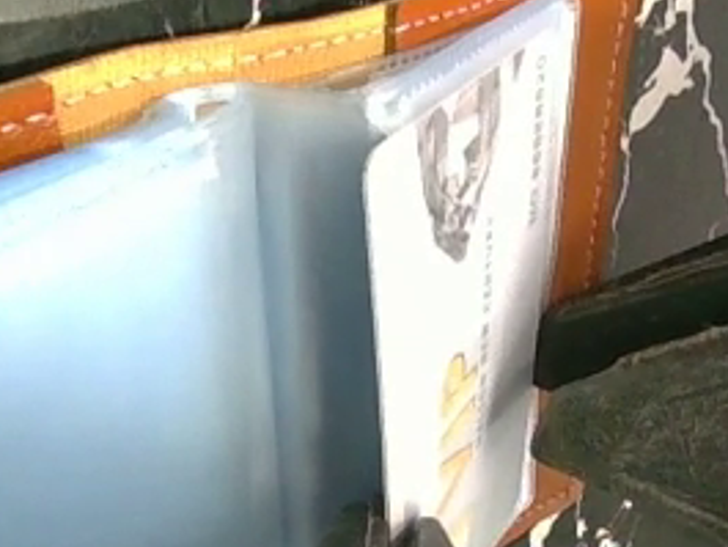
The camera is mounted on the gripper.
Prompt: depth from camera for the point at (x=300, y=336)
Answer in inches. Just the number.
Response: 5.1

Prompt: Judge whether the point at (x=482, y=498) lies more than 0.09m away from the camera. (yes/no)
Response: Yes.

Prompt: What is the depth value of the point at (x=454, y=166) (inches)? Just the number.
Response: 5.2

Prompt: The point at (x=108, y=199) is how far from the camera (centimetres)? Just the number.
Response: 10.9

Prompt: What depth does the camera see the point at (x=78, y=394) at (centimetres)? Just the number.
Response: 11.0

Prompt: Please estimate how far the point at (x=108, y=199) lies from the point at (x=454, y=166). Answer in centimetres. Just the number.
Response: 4.4

